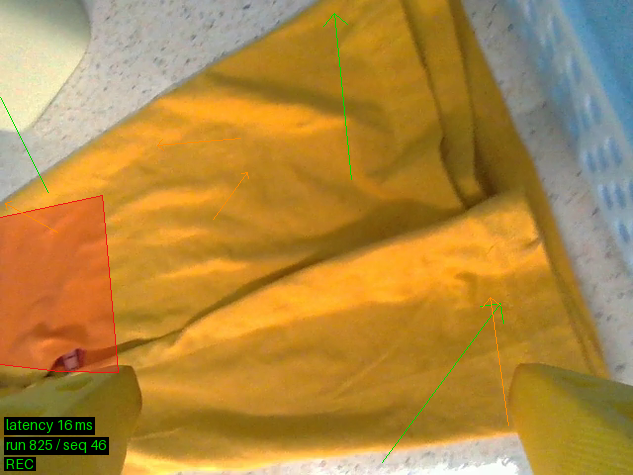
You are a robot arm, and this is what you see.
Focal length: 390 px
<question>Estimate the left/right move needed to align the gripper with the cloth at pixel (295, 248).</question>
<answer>Left 1.4 centimeters</answer>
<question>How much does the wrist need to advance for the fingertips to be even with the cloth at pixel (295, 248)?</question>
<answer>Approx. 12.2 centimeters</answer>
